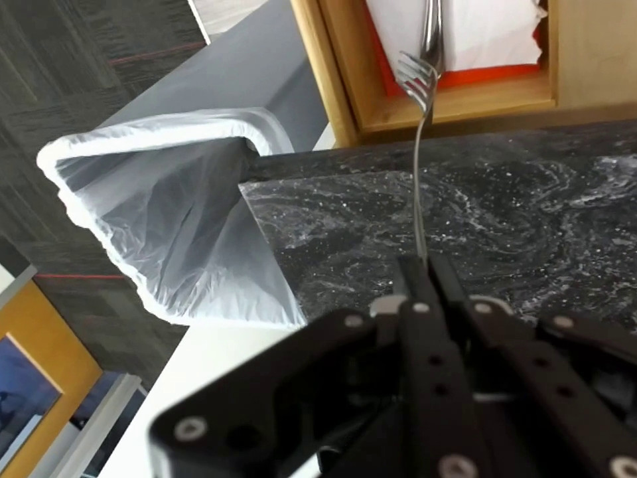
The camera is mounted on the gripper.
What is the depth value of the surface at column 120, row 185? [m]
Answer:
0.788
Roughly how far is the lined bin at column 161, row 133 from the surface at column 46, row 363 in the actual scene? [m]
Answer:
2.764
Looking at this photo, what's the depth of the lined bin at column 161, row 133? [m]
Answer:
0.597
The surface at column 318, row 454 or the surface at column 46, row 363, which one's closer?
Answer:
surface at column 318, row 454
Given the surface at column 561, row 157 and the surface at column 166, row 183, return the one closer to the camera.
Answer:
surface at column 561, row 157
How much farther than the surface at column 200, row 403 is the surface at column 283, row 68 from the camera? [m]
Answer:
0.600
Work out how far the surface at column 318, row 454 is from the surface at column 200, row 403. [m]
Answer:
0.034
